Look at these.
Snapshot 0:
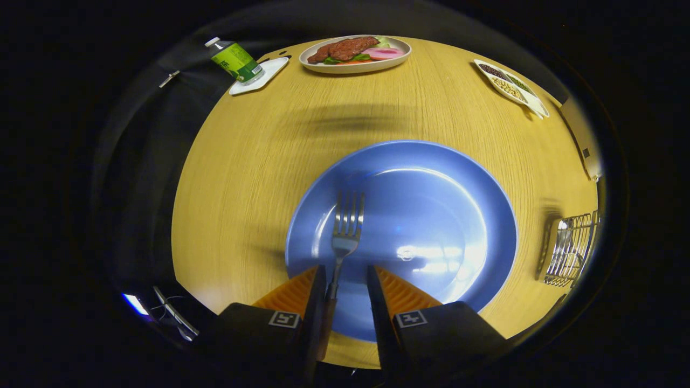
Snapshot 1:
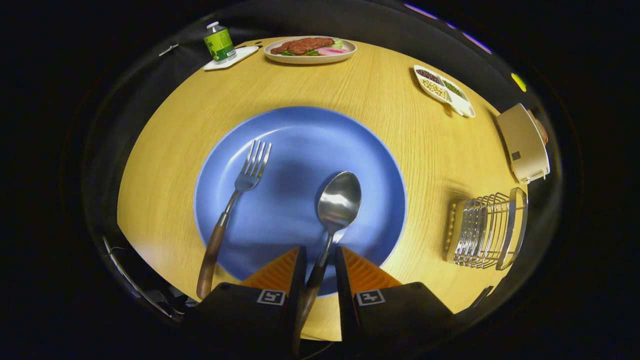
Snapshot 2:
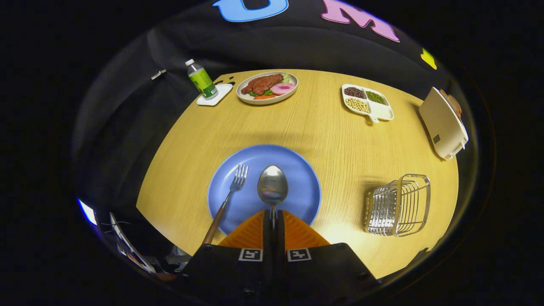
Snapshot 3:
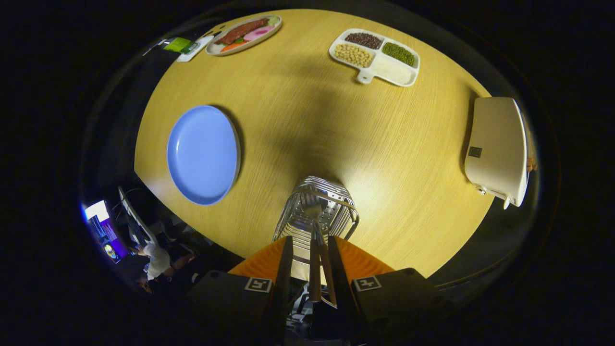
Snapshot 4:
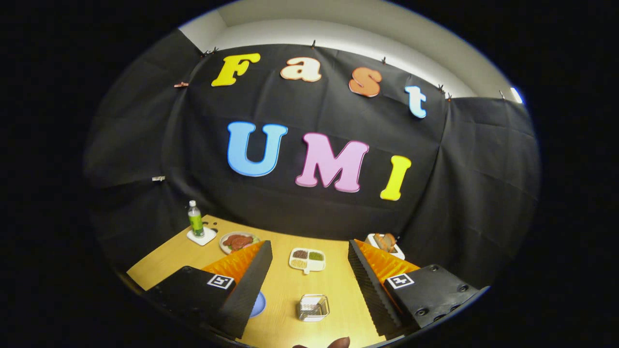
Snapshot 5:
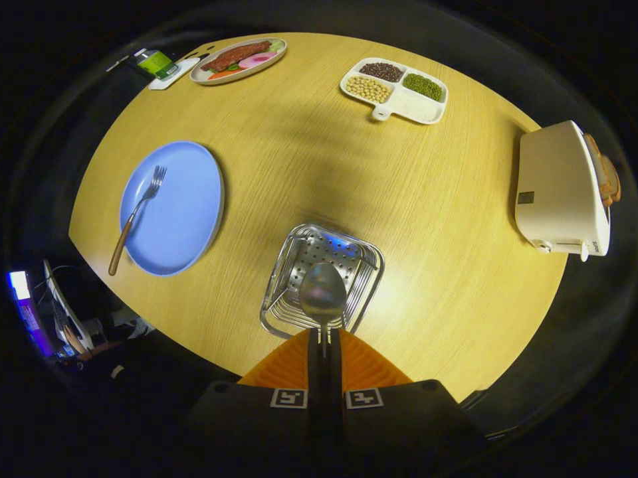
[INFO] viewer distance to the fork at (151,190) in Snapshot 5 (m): 0.268
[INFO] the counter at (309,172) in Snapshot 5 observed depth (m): 0.258
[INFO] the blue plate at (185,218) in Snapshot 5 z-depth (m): 0.266
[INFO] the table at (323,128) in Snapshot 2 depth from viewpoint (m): 0.302
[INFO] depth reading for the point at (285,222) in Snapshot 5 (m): 0.260
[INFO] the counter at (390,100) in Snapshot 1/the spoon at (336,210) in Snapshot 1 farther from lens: counter
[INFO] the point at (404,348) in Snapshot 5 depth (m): 0.246
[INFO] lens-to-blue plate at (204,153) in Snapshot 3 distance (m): 0.256
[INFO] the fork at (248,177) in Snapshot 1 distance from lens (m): 0.165
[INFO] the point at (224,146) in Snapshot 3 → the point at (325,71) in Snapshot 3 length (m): 0.229
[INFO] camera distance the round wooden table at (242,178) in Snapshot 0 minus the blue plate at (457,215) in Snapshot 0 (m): 0.068
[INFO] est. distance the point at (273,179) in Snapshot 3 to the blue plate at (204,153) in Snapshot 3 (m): 0.158
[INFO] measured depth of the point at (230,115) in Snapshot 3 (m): 0.240
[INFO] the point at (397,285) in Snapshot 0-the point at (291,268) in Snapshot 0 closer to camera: point at (397,285) in Snapshot 0
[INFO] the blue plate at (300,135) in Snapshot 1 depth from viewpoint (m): 0.183
